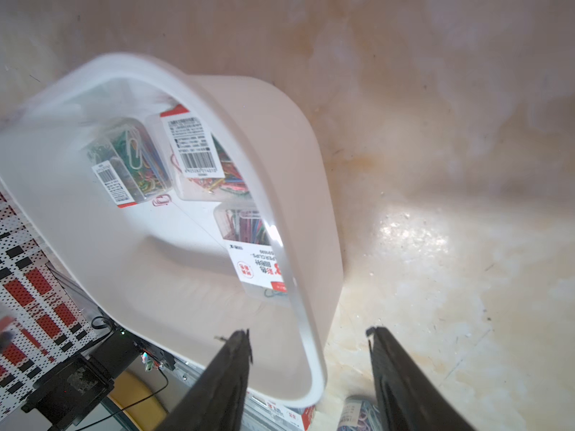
direct distance the spot at pixel 302,19–the spot at pixel 567,384 (cm) = 21
depth to the spot at pixel 38,328 (cm) = 65
which farther the spot at pixel 90,19 vs the spot at pixel 302,19 = spot at pixel 90,19
depth to the spot at pixel 567,384 (cm) = 11
